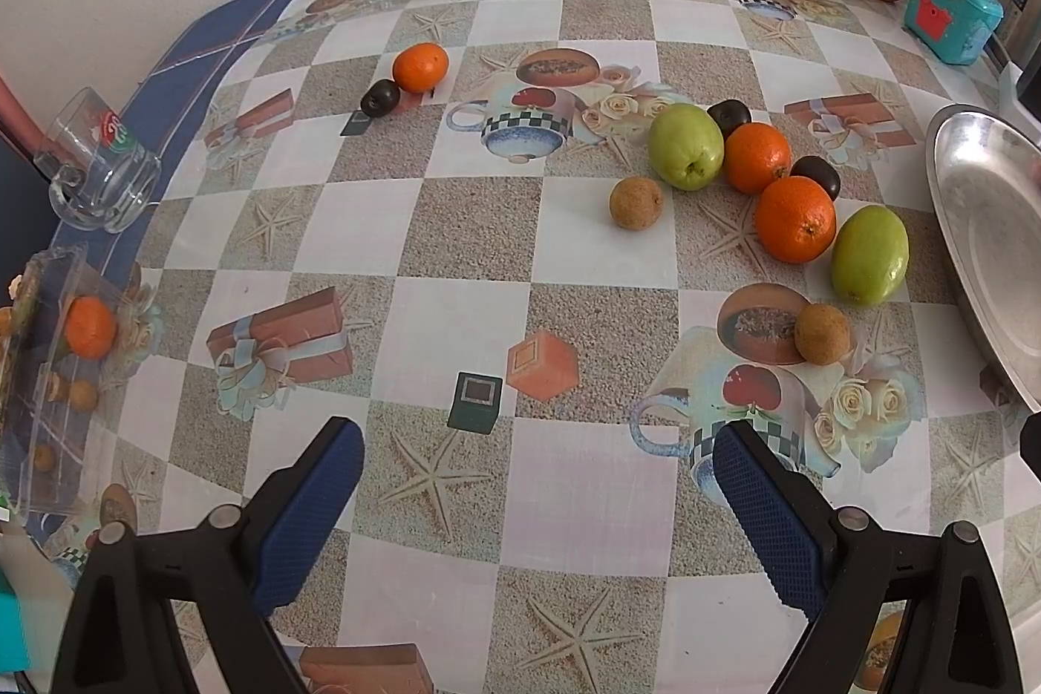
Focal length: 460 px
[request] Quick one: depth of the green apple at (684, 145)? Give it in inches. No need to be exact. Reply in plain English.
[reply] It's 8 inches away.
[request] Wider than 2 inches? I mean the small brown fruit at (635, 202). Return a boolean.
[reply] false
